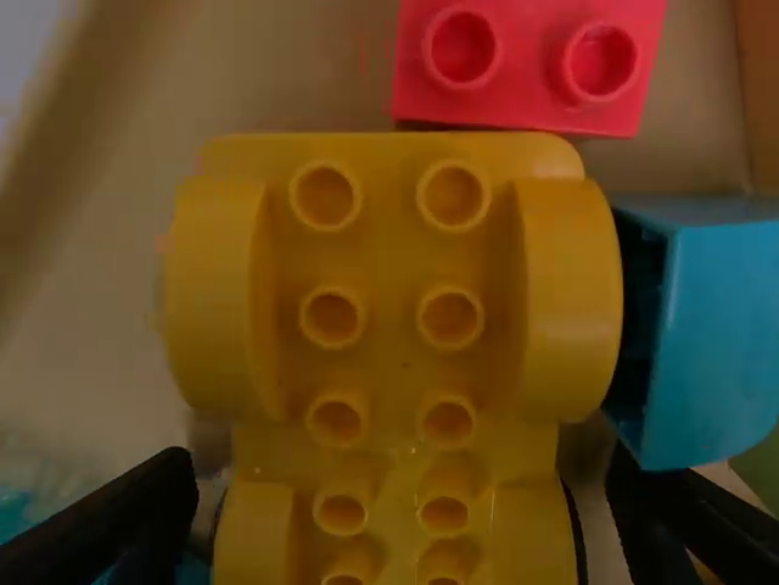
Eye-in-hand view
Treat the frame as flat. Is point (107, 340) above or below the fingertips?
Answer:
In the frame, point (107, 340) is above the fingertips.
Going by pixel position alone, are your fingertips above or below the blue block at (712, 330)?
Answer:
In the photo, the fingertips are below the blue block at (712, 330).
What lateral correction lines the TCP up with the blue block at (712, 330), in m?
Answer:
About 0.040 m right.
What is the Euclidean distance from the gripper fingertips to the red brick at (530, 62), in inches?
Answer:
Estimated at 2.9 in.
